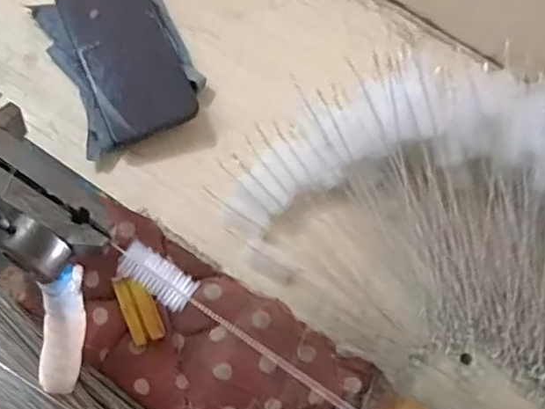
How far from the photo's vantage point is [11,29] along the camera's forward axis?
1.707 feet

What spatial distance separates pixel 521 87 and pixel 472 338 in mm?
196

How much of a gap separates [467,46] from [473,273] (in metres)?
0.213

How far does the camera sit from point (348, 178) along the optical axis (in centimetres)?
52.0

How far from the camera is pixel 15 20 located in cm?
52.2

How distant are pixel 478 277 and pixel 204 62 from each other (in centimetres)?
28.8

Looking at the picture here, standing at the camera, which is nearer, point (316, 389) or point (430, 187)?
point (316, 389)

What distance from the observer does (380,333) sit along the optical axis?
1.650 feet

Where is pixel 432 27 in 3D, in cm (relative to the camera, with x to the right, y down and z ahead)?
(13.3, -15.4, 61.4)

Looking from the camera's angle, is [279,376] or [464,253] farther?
[464,253]

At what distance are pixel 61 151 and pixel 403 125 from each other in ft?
0.899

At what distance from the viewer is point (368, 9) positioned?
60.7 cm

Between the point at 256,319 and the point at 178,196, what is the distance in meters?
0.149

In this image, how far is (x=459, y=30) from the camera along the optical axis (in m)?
0.607

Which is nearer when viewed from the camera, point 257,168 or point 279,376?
point 279,376

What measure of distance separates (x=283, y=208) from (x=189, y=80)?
0.135 meters

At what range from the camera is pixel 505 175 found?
1.740 ft

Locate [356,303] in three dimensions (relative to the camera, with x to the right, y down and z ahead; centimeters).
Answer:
(6.3, 8.3, 51.0)

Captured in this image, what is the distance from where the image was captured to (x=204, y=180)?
51.5 centimetres

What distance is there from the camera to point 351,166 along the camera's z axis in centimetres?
51.9

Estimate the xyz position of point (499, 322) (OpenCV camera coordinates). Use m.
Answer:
(0.170, 0.096, 0.516)
